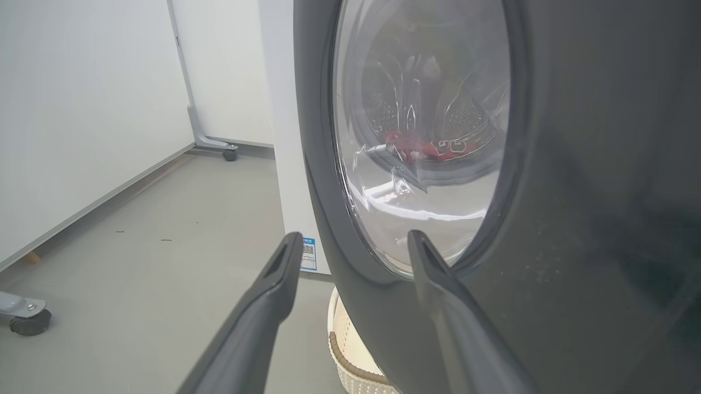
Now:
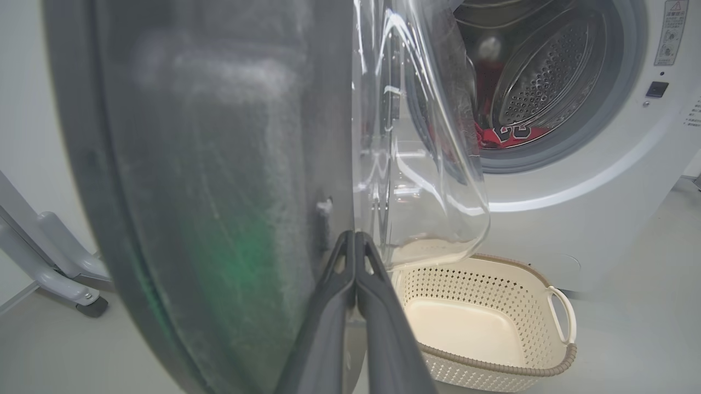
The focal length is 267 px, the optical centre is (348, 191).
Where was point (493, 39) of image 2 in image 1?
[434, 58]
